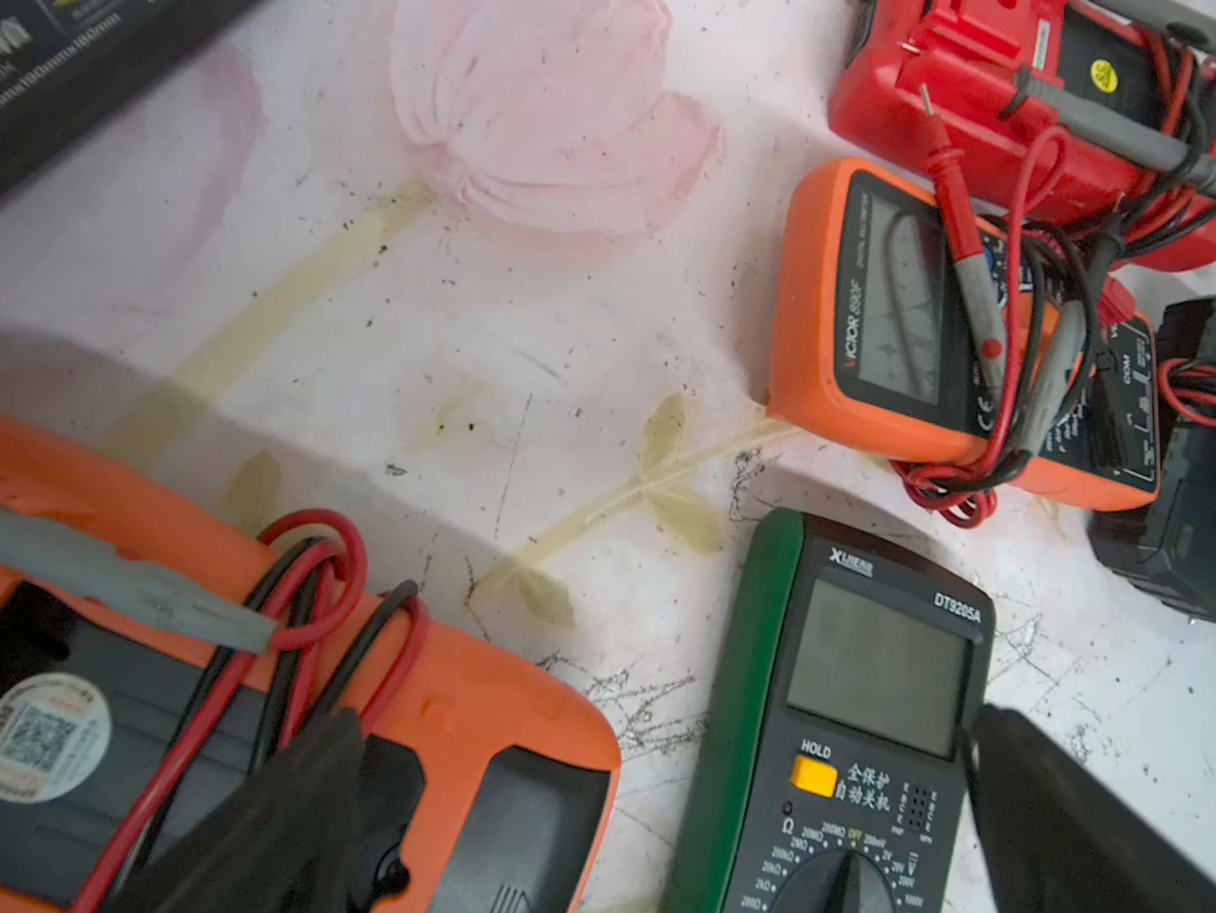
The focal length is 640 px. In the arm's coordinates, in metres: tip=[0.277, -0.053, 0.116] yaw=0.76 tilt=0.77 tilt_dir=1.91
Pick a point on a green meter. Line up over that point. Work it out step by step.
Green meter: at (855, 722)
Going straight down, the gripper lands at: (541, 649)
Gap right in the image ≈ 0.090 m
Gap up in the image ≈ -0.020 m
Image right, in the arm's axes = (cos(yaw), sin(yaw)) = (cos(0.76), sin(0.76)) = (0.725, 0.689)
Image up, in the arm's axes = (-sin(yaw), cos(yaw)) = (-0.689, 0.725)
Move = gap right × image right + gap up × image up = 0.090 × (0.725, 0.689) + (-0.020) × (-0.689, 0.725) = (0.079, 0.048) m
Goal = tip + move = (0.277, -0.053) + (0.079, 0.048) = (0.356, -0.005) m
Length of the move = √(0.079² + 0.048²) = 0.092 m
Lined up before the move (within 0.02 m)? 0.092 ≥ 0.02, so no
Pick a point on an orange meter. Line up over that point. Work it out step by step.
Orange meter: at (61, 672)
Going straight down, the gripper lands at: (541, 649)
Gap right in the image ≈ -0.096 m
Gap up in the image ≈ 0.007 m, ignoring height (the point only appears below the landing spot because of the viewpoint)
Image right, in the arm's axes = (cos(yaw), sin(yaw)) = (cos(0.76), sin(0.76)) = (0.725, 0.689)
Image up, in the arm's axes = (-sin(yaw), cos(yaw)) = (-0.689, 0.725)
Move = gap right × image right + gap up × image up = -0.096 × (0.725, 0.689) + 0.007 × (-0.689, 0.725) = (-0.074, -0.061) m
Goal = tip + move = (0.277, -0.053) + (-0.074, -0.061) = (0.203, -0.114) m
Length of the move = √((-0.074)² + (-0.061)²) = 0.096 m
Lined up before the move (within 0.02 m)? 0.096 ≥ 0.02, so no
